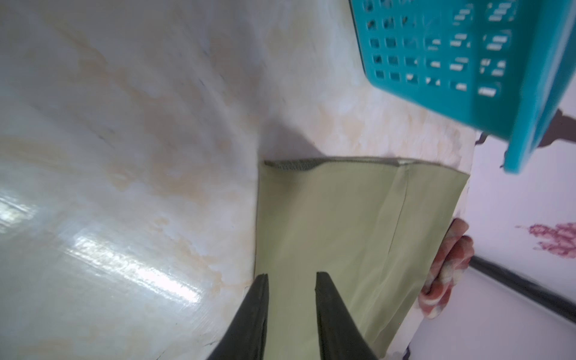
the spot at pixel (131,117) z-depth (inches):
3
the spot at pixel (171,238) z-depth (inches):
4
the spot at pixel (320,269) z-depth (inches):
8
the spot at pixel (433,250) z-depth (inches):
17
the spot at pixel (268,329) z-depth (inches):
7
